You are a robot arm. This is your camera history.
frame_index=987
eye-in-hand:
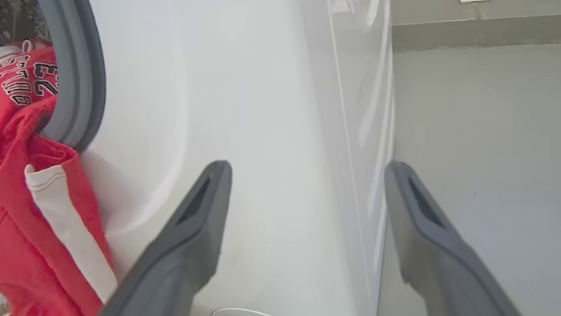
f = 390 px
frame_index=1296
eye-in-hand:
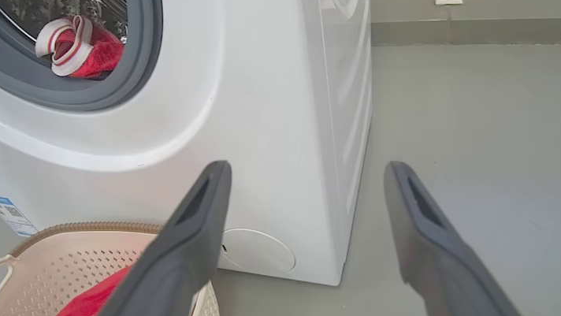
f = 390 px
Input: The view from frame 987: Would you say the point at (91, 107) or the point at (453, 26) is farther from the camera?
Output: Looks like the point at (453, 26).
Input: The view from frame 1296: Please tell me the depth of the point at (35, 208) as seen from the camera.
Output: Looks like 59.7 centimeters.
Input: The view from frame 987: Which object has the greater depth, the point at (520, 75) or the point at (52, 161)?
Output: The point at (520, 75) is deeper.
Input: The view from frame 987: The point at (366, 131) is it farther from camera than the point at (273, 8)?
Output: Yep.
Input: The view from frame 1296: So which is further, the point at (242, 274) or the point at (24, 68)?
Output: The point at (242, 274), it's more distant.
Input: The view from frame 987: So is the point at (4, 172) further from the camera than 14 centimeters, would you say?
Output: Yep.
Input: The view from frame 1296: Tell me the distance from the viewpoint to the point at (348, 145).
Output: 50.6 centimeters.
